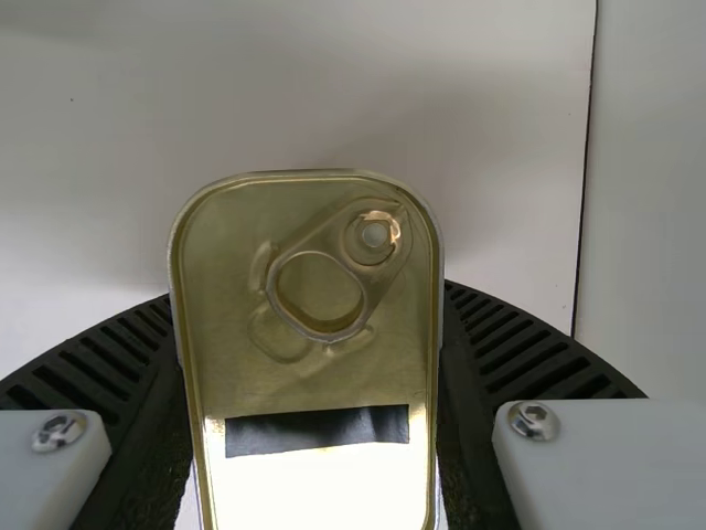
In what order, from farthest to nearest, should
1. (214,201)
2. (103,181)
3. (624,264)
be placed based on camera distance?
(624,264)
(103,181)
(214,201)

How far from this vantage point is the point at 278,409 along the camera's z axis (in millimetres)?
89

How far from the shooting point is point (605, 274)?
168 millimetres

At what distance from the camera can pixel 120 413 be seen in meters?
0.072

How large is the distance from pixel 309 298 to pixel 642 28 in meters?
0.154

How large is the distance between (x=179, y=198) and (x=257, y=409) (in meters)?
0.084

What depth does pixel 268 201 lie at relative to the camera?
0.266 ft

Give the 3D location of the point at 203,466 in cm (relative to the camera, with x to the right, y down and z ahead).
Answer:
(-3.1, 4.2, 9.0)

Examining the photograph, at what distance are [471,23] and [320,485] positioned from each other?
15.2cm

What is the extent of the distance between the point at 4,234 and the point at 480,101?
0.165 meters

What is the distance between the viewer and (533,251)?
6.53 inches

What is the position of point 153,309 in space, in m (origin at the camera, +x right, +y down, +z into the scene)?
(-0.047, 0.011, 0.102)

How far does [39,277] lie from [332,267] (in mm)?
112

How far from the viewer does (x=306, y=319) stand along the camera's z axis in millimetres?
86

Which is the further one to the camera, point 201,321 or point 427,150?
point 427,150

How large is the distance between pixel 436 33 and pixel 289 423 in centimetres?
13.5

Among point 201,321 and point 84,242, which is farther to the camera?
point 84,242

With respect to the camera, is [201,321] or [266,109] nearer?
[201,321]

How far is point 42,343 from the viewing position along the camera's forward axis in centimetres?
14.1

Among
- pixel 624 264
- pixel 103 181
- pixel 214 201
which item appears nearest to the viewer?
pixel 214 201

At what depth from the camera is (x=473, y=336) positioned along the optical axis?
0.301ft

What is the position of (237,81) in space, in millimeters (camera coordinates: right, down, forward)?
(-38, -60, 141)

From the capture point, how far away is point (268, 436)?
0.089 meters
